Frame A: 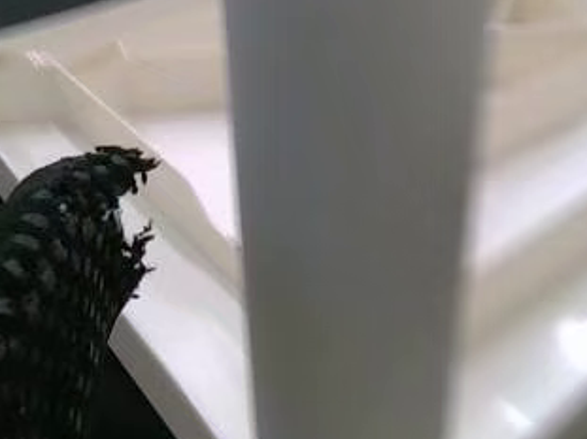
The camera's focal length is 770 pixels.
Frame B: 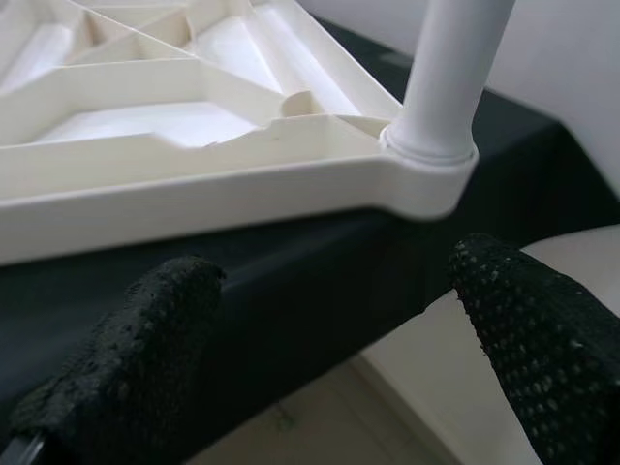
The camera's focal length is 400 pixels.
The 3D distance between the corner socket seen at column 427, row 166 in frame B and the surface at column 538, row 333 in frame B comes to 11.4 centimeters.
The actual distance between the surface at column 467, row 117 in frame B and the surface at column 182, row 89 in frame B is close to 21.1 centimeters.
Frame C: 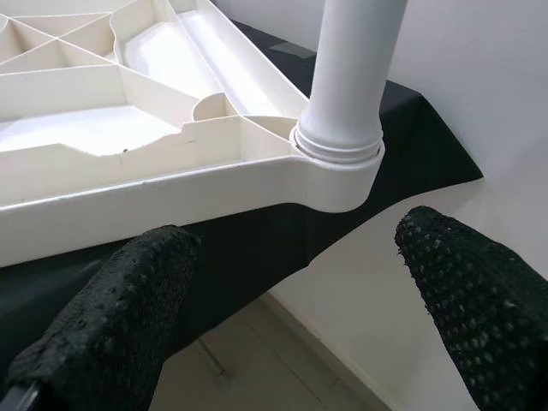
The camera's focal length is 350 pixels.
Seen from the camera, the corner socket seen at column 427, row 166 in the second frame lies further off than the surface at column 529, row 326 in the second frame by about 10.1 centimeters.
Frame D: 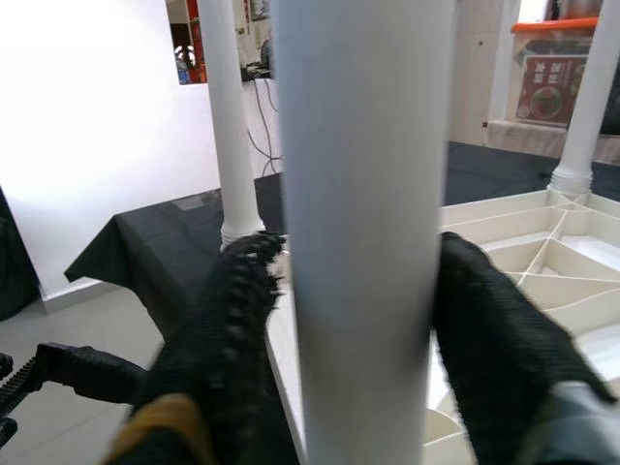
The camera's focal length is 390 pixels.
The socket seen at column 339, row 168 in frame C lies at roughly 19.8 centimeters from the camera.
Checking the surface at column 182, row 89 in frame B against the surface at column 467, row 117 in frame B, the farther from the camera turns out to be the surface at column 182, row 89 in frame B.
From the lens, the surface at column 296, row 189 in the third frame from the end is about 17.7 centimeters away.
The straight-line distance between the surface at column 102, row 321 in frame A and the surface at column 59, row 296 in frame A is 1.5 centimeters.
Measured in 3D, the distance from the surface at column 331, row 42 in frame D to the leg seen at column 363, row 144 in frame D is 1.7 centimeters.
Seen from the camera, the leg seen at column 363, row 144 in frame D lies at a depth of 6.7 centimeters.
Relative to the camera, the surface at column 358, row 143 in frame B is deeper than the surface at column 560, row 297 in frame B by 12.8 centimeters.
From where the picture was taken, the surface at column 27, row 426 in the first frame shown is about 6.9 centimeters away.
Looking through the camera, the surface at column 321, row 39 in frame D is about 6.4 centimeters away.
